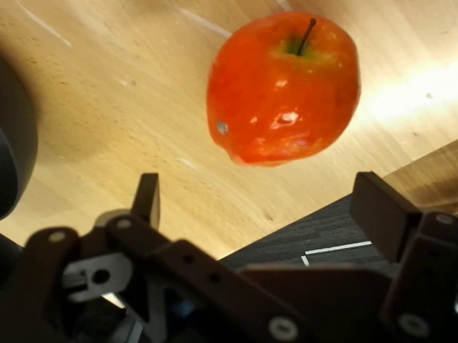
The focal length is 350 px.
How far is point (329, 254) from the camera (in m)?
1.644
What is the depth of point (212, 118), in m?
0.189
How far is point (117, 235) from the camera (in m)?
0.108
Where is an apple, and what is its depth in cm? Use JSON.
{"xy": [285, 82], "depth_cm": 15.5}
